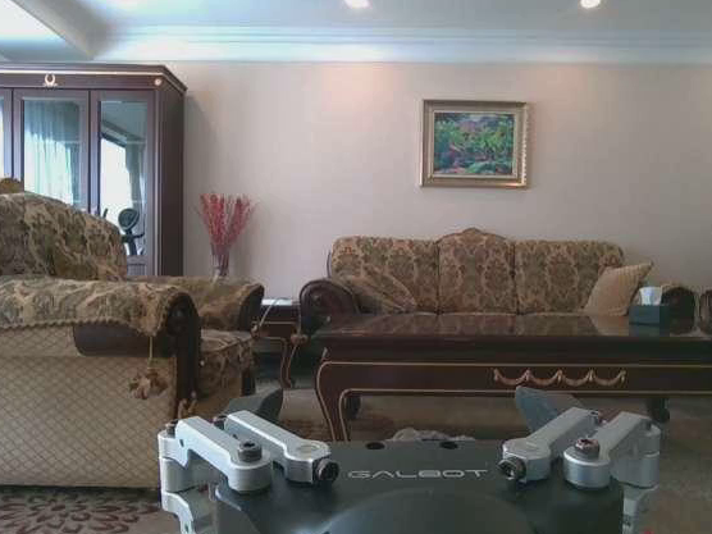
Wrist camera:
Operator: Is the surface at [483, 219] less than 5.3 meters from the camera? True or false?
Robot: true
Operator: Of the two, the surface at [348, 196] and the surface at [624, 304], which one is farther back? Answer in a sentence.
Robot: Given the surface at [348, 196] and the surface at [624, 304], the farther one from the lens is the surface at [348, 196].
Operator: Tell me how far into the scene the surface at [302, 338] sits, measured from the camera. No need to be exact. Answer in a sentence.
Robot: The camera is separated from the surface at [302, 338] by 2.8 meters.
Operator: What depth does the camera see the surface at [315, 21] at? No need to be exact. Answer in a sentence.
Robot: From the lens, the surface at [315, 21] is about 3.5 meters away.
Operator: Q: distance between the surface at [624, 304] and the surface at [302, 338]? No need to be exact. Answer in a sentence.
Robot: The distance from the surface at [624, 304] to the surface at [302, 338] is 1.8 meters.
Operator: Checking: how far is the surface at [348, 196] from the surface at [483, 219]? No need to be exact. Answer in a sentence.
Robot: The distance from the surface at [348, 196] to the surface at [483, 219] is 1.0 meters.
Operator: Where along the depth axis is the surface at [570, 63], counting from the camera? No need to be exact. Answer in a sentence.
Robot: From the viewpoint of this photo, the surface at [570, 63] is 3.6 meters away.
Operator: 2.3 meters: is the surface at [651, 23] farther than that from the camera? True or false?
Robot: true
